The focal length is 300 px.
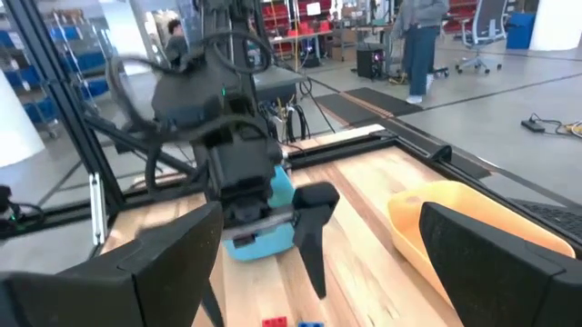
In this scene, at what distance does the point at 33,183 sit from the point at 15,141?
944 millimetres

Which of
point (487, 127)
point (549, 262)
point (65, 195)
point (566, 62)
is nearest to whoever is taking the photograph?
point (549, 262)

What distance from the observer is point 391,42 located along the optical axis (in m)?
4.824

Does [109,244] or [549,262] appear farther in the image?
[109,244]

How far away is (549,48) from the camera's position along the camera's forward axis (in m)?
4.570

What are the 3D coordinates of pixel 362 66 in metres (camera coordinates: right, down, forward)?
(1.165, -1.712, 5.096)

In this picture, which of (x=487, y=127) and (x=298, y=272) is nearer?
(x=298, y=272)

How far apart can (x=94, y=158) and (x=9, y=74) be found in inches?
171.98

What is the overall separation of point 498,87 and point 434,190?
4.278m

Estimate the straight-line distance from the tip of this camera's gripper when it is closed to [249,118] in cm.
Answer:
19.7

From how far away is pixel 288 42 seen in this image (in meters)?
5.603

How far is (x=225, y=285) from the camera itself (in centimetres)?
45.8

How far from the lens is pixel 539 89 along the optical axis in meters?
3.594

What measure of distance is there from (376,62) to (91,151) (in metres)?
4.950

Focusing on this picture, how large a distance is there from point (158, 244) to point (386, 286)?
16.35 inches

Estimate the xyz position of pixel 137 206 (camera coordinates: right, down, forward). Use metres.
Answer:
(-0.379, 0.099, 0.705)

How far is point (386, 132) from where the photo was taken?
869 mm

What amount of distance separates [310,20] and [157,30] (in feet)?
8.667

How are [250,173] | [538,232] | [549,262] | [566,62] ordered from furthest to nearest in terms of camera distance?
[566,62] > [538,232] > [250,173] > [549,262]

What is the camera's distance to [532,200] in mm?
1807

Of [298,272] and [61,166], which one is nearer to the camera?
[298,272]

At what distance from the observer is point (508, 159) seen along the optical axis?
2259 millimetres

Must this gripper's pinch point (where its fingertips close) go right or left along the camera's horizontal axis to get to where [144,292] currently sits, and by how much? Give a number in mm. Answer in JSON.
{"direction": "left", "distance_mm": 42}

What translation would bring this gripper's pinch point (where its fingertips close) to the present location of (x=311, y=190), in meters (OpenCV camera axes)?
(0.006, 0.007, 0.194)

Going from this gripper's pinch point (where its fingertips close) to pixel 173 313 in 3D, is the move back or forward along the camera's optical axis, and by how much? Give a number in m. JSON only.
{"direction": "back", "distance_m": 0.037}

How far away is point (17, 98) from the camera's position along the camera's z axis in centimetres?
341.6

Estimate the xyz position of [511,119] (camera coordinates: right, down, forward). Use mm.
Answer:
(2164, -461, 2920)
